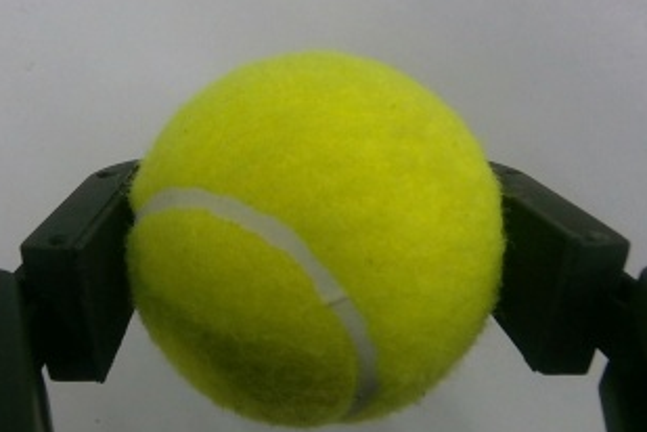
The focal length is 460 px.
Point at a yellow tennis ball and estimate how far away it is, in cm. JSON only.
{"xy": [315, 250], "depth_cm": 6.6}
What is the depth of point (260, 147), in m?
0.070
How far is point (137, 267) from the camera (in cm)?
8.0
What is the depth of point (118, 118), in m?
0.181
